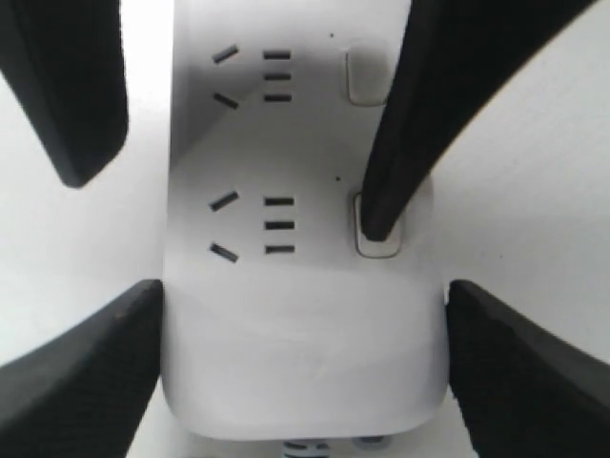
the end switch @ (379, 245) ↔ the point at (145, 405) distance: 6.7 cm
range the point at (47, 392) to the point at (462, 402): 8.7 cm
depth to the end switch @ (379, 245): 11.9 cm
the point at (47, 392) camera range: 6.7 cm
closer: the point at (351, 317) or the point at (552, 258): the point at (351, 317)
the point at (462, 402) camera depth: 11.0 cm
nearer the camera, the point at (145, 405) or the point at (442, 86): the point at (442, 86)
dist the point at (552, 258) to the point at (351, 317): 7.4 cm
